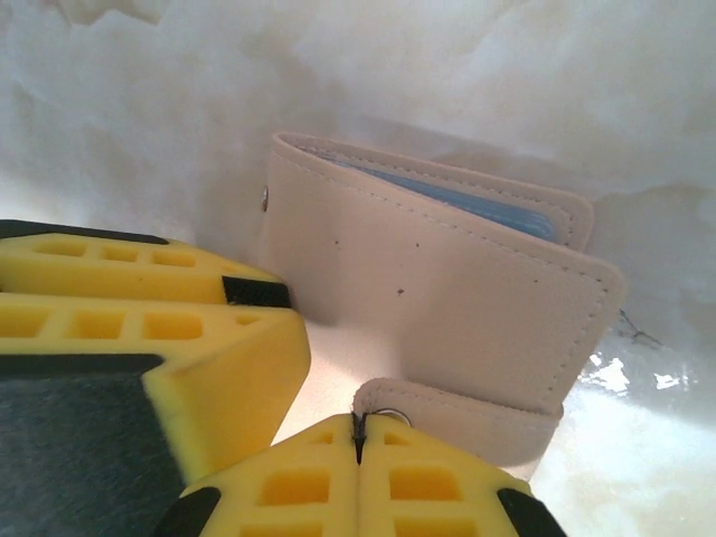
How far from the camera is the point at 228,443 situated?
0.249ft

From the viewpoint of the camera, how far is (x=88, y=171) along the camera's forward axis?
0.149 meters

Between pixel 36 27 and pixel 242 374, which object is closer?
pixel 242 374

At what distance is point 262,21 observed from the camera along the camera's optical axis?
4.14 inches

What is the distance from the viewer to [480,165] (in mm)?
95

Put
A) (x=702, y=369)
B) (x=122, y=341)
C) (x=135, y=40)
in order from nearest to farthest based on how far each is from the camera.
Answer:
(x=122, y=341), (x=702, y=369), (x=135, y=40)

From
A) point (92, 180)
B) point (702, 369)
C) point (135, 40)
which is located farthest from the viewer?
point (92, 180)

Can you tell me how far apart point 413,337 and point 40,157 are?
5.94 inches

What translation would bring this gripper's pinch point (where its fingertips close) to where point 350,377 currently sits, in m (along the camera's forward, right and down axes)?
(0.016, -0.002, -0.009)

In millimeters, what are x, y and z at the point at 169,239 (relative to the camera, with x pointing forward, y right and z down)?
(118, -51, -9)

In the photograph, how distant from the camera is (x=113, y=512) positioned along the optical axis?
0.219ft

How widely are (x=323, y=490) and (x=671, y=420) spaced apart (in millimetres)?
79

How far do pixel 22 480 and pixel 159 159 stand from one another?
98 millimetres

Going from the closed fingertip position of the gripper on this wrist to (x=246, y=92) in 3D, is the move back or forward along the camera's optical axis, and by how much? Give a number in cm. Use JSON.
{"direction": "forward", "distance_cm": 2.0}

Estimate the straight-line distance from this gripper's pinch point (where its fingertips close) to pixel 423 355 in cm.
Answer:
2.2

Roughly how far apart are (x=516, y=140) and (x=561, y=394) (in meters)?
0.052

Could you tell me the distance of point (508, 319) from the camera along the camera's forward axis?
0.086 metres

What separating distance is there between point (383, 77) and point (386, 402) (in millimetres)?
71

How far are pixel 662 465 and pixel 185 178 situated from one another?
0.146 meters

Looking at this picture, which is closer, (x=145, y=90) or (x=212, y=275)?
(x=212, y=275)

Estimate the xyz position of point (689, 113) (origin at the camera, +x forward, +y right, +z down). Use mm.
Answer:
(77, 59, -28)

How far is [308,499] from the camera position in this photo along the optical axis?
0.235ft

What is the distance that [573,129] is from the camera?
0.086 meters

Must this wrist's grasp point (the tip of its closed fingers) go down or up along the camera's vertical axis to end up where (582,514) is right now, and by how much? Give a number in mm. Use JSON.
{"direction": "down", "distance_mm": 27}

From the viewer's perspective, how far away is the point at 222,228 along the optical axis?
132mm

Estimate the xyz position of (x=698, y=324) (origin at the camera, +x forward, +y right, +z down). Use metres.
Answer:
(0.088, 0.069, 0.010)

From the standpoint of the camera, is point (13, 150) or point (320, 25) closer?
point (320, 25)
